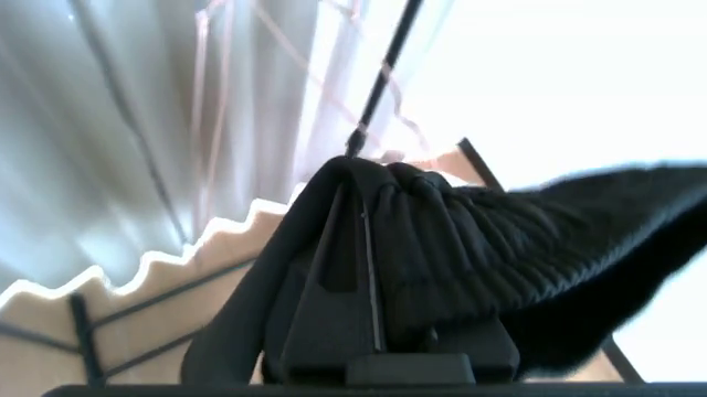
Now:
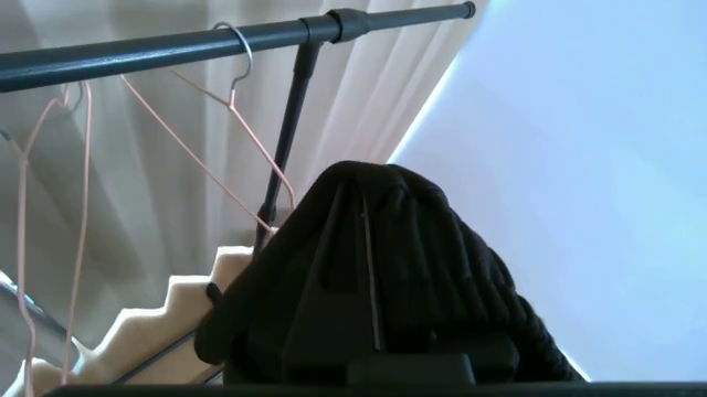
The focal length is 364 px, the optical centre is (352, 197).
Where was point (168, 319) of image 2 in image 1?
[250, 236]
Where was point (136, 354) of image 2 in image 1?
[221, 259]
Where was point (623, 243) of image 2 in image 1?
out of view
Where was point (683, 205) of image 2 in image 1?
out of view
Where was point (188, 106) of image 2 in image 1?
[299, 32]
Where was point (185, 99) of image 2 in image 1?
[297, 25]
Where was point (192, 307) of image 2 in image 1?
[270, 230]
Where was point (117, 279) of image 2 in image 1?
[215, 190]
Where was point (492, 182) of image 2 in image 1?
[582, 158]
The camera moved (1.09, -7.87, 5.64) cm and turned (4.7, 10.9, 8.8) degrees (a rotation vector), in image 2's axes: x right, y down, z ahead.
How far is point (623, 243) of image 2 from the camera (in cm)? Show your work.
Same point in image 1: out of view, so can't triangulate
Depth ≈ 121.9 cm
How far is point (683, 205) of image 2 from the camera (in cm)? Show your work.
Same point in image 1: out of view, so can't triangulate
Depth ≈ 105.8 cm
